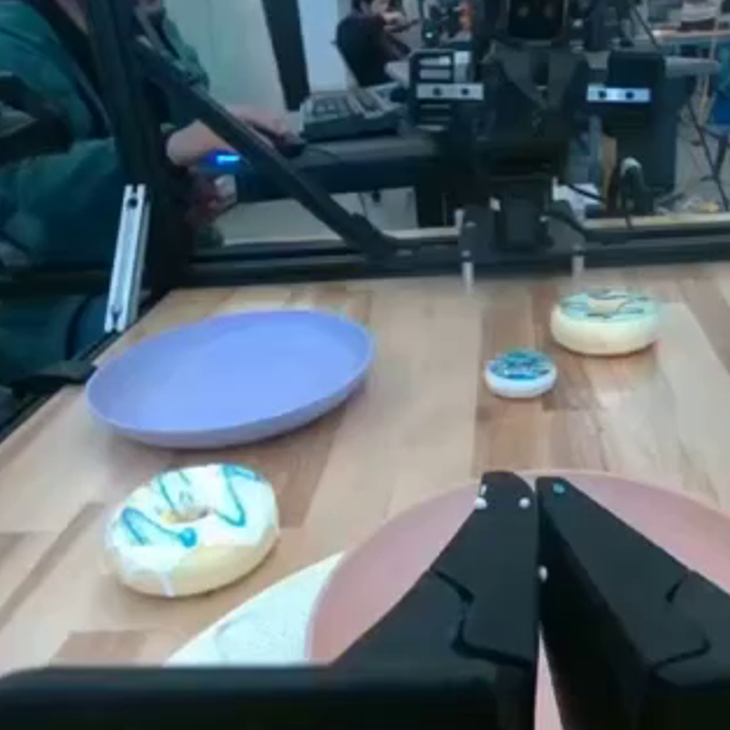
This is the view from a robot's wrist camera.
Input: To bring the pink plate @ [677, 521] to the pale donut @ [191, 531], should the robot move it toward the left or the right side of the image?
Output: Left.
Input: If the gripper fingers can only open to 100 millimeters, is the pale donut @ [191, 531] too wide to fit between them? Yes or no?
Output: No.
